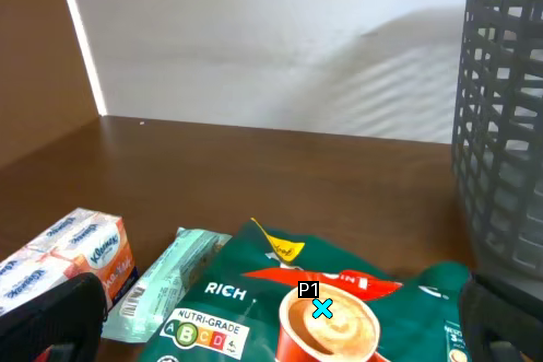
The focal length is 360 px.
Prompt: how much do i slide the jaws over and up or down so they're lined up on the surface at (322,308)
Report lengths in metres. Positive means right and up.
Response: [+0.019, -0.093]

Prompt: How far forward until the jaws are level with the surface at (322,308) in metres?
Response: 0.079

